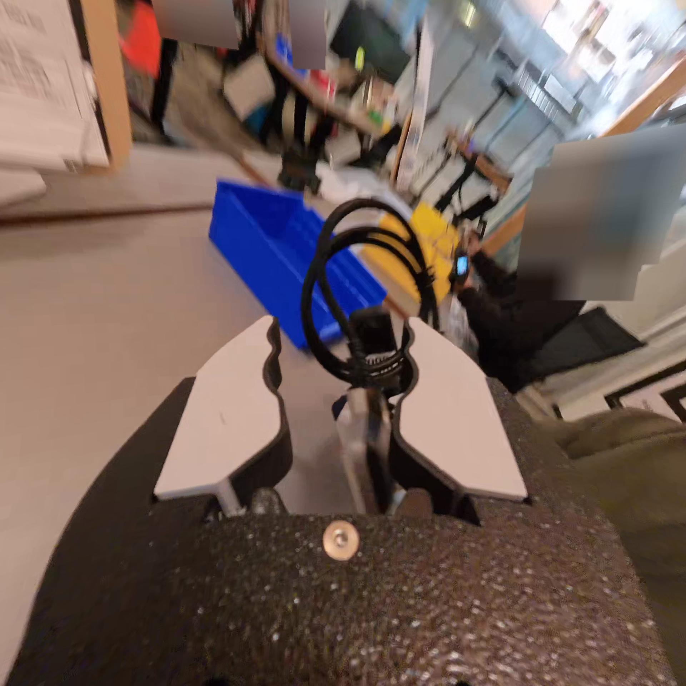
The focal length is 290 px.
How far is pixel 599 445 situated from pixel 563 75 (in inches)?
246.63

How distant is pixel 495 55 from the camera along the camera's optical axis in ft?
15.33

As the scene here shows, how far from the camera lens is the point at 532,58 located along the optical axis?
14.277 ft

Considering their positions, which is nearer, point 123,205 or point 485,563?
point 485,563

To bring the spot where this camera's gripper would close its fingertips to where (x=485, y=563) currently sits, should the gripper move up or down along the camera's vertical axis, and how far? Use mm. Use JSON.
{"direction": "down", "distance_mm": 46}

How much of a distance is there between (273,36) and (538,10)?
146.24 inches

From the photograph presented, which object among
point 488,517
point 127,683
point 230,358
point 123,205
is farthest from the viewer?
point 123,205

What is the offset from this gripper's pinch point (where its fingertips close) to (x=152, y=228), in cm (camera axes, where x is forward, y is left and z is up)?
(30.4, 29.6, 16.8)

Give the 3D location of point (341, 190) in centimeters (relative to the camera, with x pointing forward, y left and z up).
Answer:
(113.8, 0.6, 60.1)

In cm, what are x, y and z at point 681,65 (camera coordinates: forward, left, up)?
(255.5, -300.8, 245.9)

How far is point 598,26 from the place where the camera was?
3526mm

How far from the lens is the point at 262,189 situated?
518mm

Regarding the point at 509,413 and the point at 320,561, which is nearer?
the point at 320,561

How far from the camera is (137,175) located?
0.50m

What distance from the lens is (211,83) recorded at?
3282 millimetres

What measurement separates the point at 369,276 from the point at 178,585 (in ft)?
1.87

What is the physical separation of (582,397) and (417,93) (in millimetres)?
3652

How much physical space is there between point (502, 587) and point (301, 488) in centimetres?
32.9

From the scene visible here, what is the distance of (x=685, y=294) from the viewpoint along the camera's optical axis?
2.98 meters

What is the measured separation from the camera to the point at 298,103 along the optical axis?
3329 mm

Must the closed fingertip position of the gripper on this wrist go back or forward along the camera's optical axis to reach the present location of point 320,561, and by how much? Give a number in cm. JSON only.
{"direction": "back", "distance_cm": 9.7}

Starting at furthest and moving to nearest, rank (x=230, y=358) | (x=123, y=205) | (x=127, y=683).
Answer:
(x=123, y=205)
(x=230, y=358)
(x=127, y=683)

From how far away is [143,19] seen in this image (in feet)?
7.42

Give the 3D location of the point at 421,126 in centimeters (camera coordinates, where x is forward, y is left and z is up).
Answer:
(119.3, -32.5, 89.8)

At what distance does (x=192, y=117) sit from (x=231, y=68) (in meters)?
1.47

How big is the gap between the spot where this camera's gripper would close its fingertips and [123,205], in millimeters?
489

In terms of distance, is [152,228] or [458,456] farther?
[152,228]
